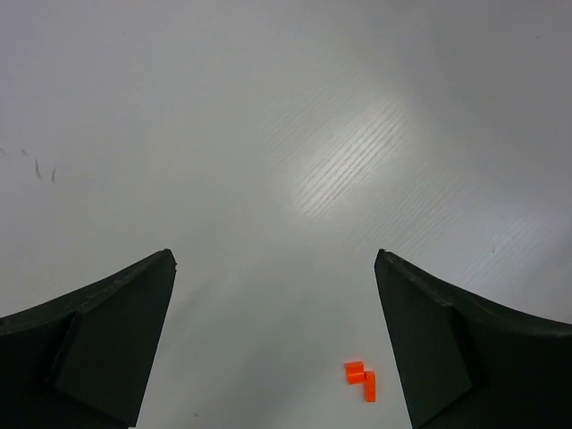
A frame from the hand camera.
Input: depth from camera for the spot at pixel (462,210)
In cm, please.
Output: It's roughly 32.1cm from the lens.
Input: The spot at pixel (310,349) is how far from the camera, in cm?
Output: The spot at pixel (310,349) sits about 31.7cm away.
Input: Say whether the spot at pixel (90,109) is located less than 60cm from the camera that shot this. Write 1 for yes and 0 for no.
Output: 1
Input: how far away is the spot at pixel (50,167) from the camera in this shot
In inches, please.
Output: Its depth is about 13.0in.
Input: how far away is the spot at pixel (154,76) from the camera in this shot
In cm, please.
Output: Its depth is about 33.4cm.
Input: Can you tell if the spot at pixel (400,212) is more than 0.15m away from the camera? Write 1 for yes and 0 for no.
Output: 1
